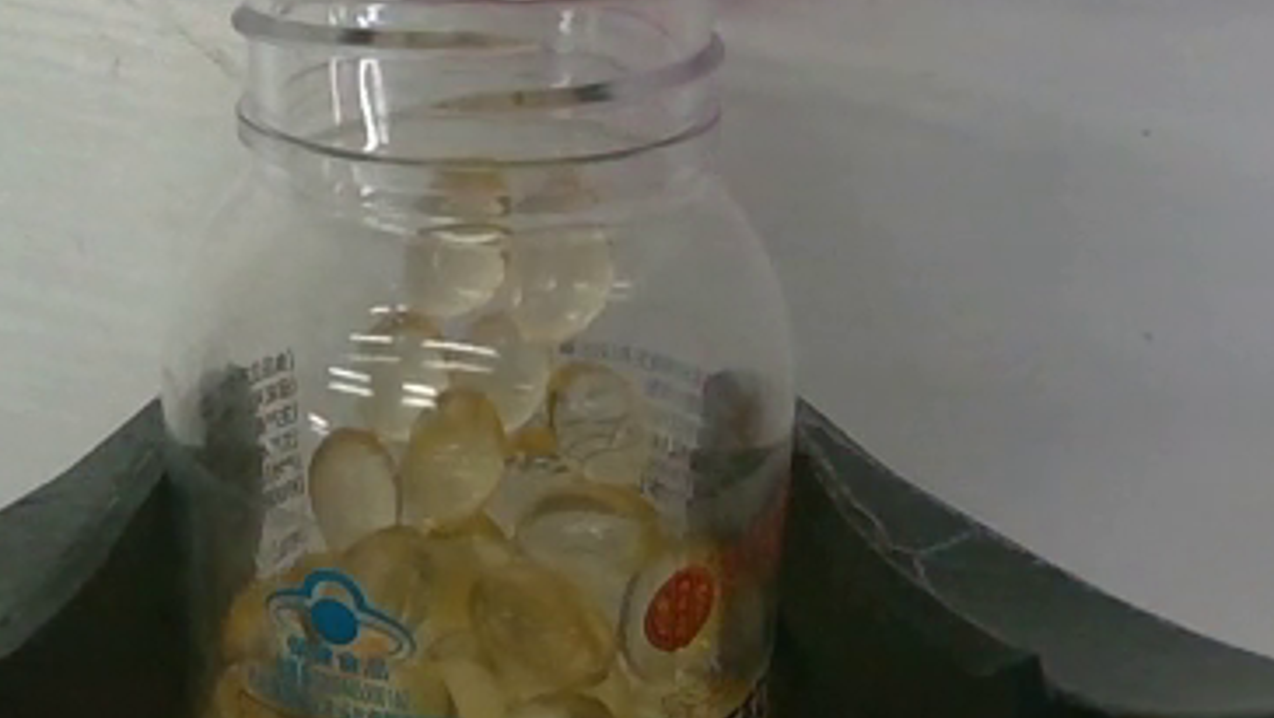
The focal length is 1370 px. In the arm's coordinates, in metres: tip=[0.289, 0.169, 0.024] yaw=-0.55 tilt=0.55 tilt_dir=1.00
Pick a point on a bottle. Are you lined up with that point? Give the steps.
Bottle: pixel (481, 387)
Spot straight below the gripper: (483, 390)
Error right in the image ≈ -0.001 m
Error up in the image ≈ 0.024 m
Image right, in the arm's axes = (cos(yaw), sin(yaw)) = (cos(-0.55), sin(-0.55)) = (0.853, -0.523)
Image up, in the arm's axes = (-sin(yaw), cos(yaw)) = (0.523, 0.853)
Move = error right × image right + error up × image up = -0.001 × (0.853, -0.523) + 0.024 × (0.523, 0.853) = (0.012, 0.021) m
Target = tip + move = (0.289, 0.169) + (0.012, 0.021) = (0.301, 0.190) m
Length of the move = √(0.012² + 0.021²) = 0.024 m
Lined up (within 0.02 m)? 0.024 ≥ 0.02, so no
